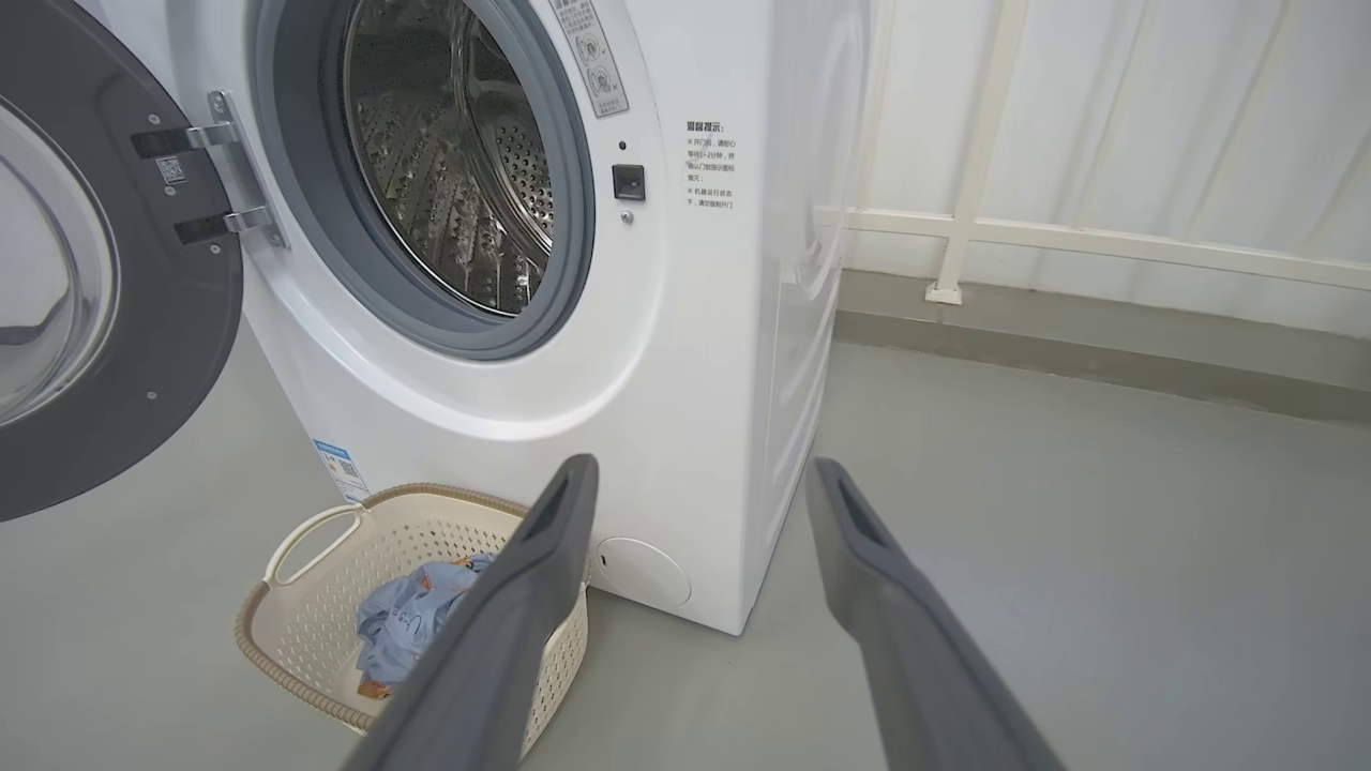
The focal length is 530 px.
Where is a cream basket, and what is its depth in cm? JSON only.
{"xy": [421, 523], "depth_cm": 59.6}
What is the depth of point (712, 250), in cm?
33.0
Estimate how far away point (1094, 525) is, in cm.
68.2
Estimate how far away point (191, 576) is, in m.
0.649
